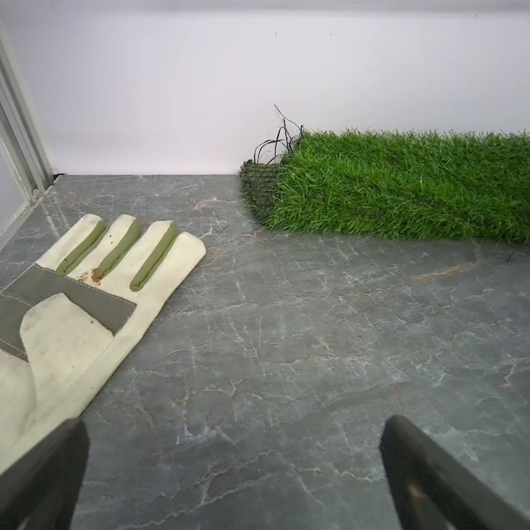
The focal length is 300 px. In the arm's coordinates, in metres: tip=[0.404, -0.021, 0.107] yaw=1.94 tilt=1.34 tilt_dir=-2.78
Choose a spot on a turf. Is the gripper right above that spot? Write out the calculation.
Turf: pixel (523, 188)
Going straight down, the gripper lands at: (227, 518)
Error right in the image ≈ 0.309 m
Error up in the image ≈ 0.247 m
Image right, in the arm's axes = (cos(yaw), sin(yaw)) = (cos(1.94), sin(1.94)) = (-0.361, 0.933)
Image up, in the arm's axes = (-sin(yaw), cos(yaw)) = (-0.933, -0.361)
Move = error right × image right + error up × image up = 0.309 × (-0.361, 0.933) + 0.247 × (-0.933, -0.361) = (-0.342, 0.199) m
New position = tip + move = (0.404, -0.021) + (-0.342, 0.199) = (0.062, 0.178) m
Distance to move = √((-0.342)² + 0.199²) = 0.396 m
Lined up (within 0.02 m)? 0.396 ≥ 0.02, so no
